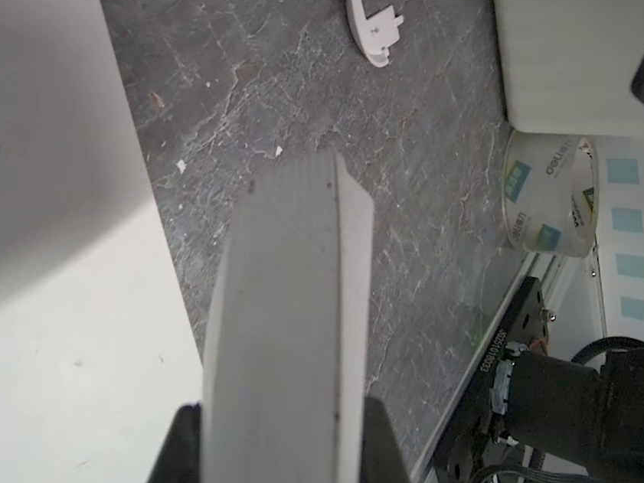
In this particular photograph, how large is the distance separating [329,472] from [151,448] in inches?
5.28

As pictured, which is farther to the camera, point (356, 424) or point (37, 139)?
point (37, 139)

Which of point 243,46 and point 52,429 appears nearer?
point 52,429

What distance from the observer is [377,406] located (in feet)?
0.30

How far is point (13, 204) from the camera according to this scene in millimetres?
140

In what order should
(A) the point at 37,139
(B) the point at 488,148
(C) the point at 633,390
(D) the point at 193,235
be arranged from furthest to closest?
(B) the point at 488,148
(C) the point at 633,390
(D) the point at 193,235
(A) the point at 37,139

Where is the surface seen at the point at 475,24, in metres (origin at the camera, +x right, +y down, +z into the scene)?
(0.113, -0.153, 0.376)

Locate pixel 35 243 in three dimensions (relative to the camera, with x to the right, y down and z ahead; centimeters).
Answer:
(-8.5, 0.0, 14.7)

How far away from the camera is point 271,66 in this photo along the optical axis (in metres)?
0.22

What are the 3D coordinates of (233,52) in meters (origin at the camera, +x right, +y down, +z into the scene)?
(-0.037, -0.073, 0.199)

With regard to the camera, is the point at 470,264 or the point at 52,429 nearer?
the point at 52,429

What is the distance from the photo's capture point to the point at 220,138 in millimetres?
200

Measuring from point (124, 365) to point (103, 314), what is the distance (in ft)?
0.06

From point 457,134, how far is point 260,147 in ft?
0.64

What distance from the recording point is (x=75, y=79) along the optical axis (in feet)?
0.48

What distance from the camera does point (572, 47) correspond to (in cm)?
37.6

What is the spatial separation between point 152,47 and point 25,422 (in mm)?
118

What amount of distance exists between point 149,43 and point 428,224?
8.79 inches

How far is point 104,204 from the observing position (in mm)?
162

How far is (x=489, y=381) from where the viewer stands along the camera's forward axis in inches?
16.42

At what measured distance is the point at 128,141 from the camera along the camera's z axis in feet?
0.54

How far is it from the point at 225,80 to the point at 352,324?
140 mm

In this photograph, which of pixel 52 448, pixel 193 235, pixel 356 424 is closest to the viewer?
pixel 356 424
